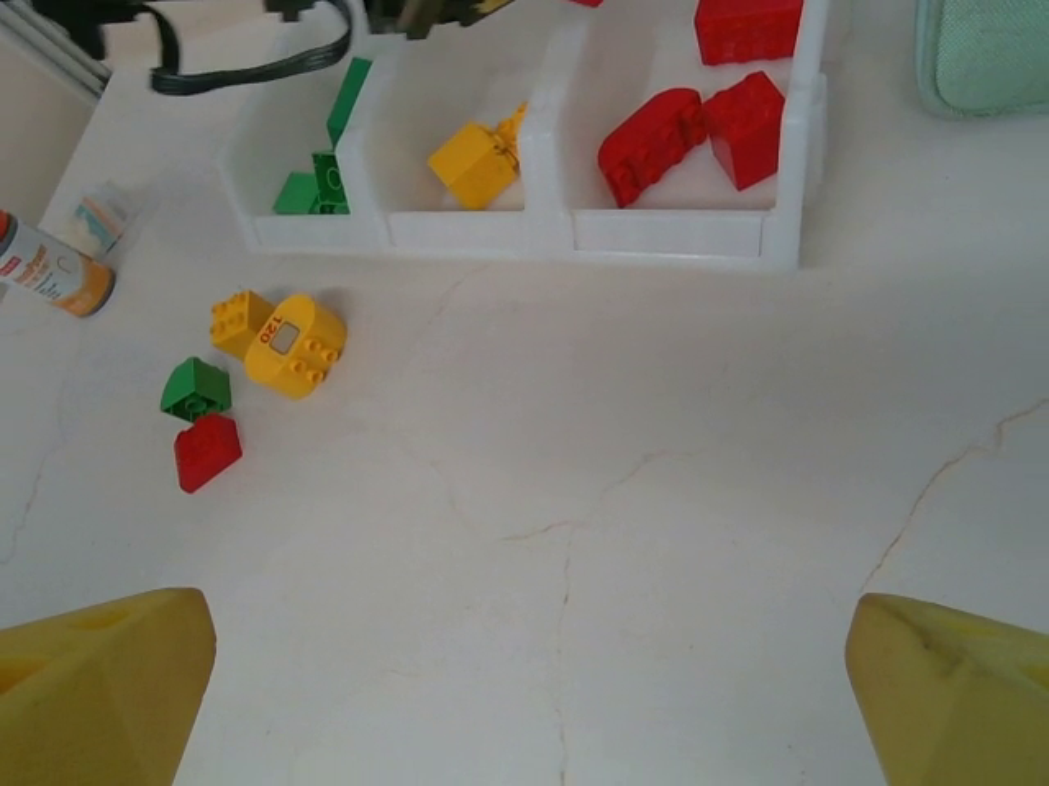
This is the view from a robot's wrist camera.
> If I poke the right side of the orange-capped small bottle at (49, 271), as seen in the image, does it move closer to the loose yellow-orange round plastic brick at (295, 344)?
no
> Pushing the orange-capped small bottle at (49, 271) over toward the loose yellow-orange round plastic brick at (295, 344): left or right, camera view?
right
